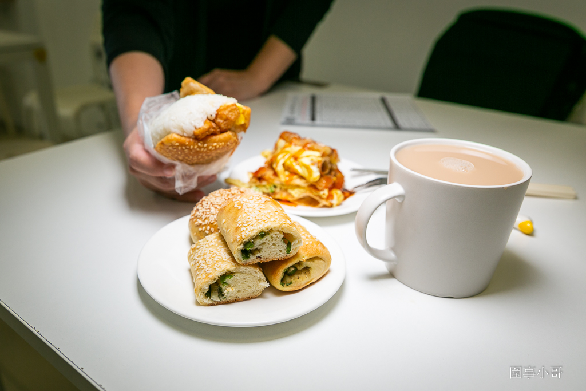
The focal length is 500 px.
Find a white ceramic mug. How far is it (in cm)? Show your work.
Position in the image: (443, 224)
Edge pixels: (359, 240), (518, 210)
Apparent size = √((518 - 359)² + (240 - 210)²) = 162 px
Actual size ≈ 12.8 cm
Distance from the camera = focal length × actual size / apparent size = 500 × 12.8 / 162 = 39.5 cm
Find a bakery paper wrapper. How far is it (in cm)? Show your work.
Position in the image: (181, 168)
Edge pixels: (143, 102), (196, 187)
Apparent size = √((196 - 143)² + (187 - 102)²) = 100 px
Actual size ≈ 10.3 cm
Distance from the camera = focal length × actual size / apparent size = 500 × 10.3 / 100 = 51.5 cm
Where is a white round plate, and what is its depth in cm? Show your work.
Position in the image: (250, 312)
Edge pixels: (138, 272), (335, 293)
Apparent size = √((335 - 138)² + (293 - 272)²) = 198 px
Actual size ≈ 15.6 cm
Distance from the camera = focal length × actual size / apparent size = 500 × 15.6 / 198 = 39.4 cm
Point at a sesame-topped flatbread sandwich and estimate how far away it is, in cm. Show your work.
Position in the image: (198, 125)
Edge pixels: (153, 139), (249, 110)
Apparent size = √((249 - 153)² + (139 - 110)²) = 100 px
Actual size ≈ 9.7 cm
Distance from the camera = focal length × actual size / apparent size = 500 × 9.7 / 100 = 48.5 cm
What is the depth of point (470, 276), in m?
0.408
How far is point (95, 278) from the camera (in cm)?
43.1
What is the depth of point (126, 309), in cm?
40.1
